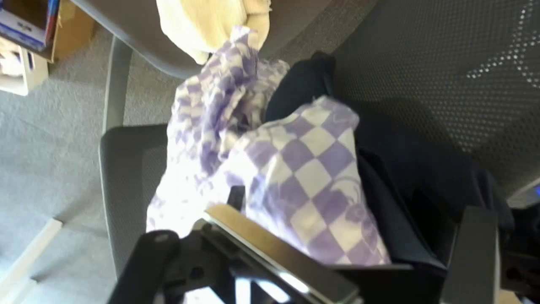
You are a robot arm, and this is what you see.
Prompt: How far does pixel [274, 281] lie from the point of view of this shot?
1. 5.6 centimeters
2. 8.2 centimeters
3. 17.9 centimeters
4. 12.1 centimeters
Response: 2. 8.2 centimeters

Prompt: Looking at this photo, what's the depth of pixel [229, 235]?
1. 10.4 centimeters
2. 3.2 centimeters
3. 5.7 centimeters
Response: 1. 10.4 centimeters

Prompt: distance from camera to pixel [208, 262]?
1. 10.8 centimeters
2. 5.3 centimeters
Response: 1. 10.8 centimeters

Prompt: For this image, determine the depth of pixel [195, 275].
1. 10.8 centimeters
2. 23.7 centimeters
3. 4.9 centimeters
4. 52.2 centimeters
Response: 1. 10.8 centimeters

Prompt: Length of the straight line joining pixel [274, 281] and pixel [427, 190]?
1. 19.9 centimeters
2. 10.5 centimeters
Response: 2. 10.5 centimeters

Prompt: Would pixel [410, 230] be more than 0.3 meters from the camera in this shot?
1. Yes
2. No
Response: 2. No

